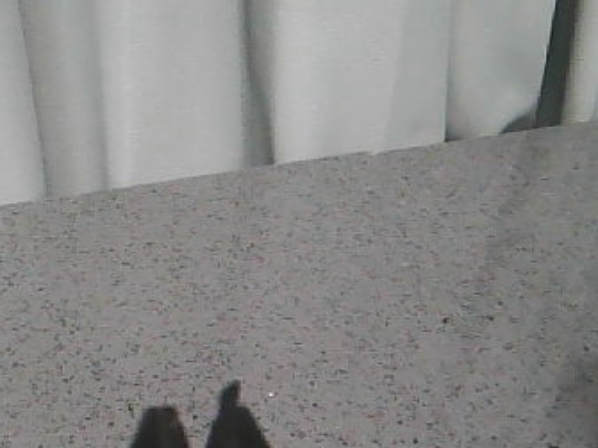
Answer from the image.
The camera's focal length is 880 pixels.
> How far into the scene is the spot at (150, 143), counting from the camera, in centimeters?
53.7 cm
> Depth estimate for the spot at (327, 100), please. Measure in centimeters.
57.5 cm
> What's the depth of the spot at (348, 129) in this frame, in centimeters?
59.3 cm
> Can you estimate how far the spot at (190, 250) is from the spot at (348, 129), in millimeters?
159 mm
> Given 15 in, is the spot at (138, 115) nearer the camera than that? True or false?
False
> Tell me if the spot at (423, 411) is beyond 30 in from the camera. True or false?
False
